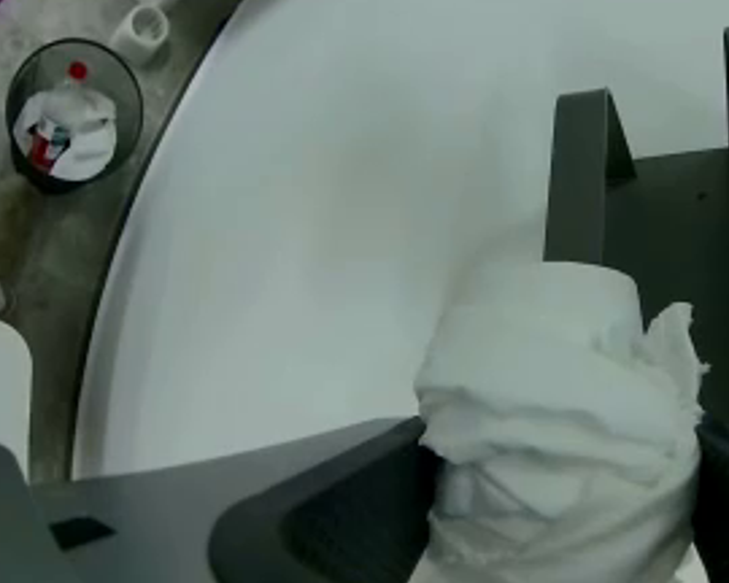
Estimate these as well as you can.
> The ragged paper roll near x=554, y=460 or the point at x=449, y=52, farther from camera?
the point at x=449, y=52
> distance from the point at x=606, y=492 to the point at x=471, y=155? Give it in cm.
around 24.1 centimetres
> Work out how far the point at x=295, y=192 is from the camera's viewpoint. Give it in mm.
around 412 millimetres
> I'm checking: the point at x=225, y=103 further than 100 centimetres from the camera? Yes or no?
no
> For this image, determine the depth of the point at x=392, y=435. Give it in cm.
around 8.7 centimetres
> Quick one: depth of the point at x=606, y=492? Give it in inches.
around 2.6 inches
